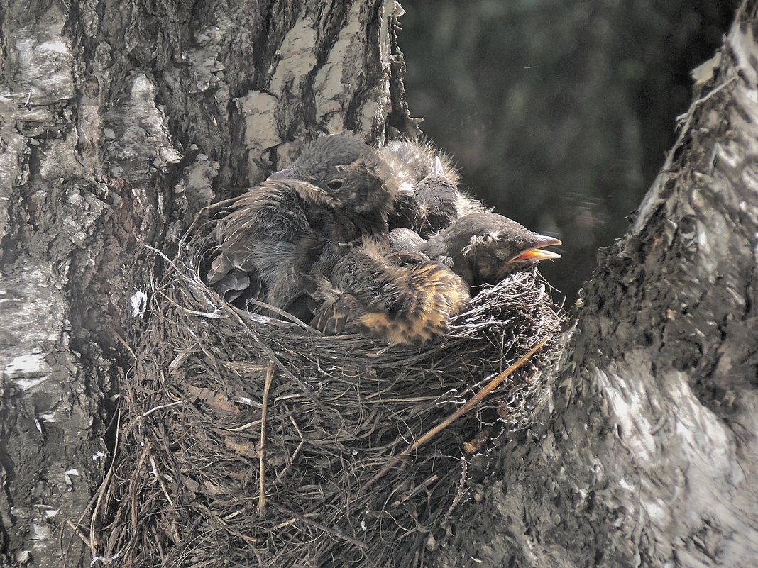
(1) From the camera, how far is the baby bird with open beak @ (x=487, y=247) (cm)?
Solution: Its depth is about 30.7 cm.
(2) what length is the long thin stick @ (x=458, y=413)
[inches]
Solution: I'd put the long thin stick @ (x=458, y=413) at 3.0 in.
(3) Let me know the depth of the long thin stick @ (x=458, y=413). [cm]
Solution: 27.5 cm.
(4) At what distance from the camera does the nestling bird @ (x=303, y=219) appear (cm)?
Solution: Its depth is about 31.1 cm.
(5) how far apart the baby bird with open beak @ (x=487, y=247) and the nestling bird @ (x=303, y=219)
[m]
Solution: Best guess: 0.067 m.
